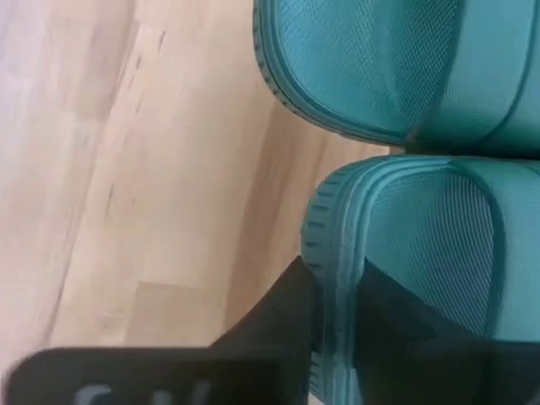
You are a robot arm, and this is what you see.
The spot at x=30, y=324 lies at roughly 25 cm from the camera.
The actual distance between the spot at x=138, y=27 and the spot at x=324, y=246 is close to 23 cm.
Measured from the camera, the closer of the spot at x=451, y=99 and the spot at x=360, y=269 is the spot at x=360, y=269.
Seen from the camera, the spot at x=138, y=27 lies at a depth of 26 cm.
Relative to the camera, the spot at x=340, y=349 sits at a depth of 9 cm.
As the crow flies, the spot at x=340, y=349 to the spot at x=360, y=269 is 2 cm.
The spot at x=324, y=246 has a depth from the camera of 9 cm.
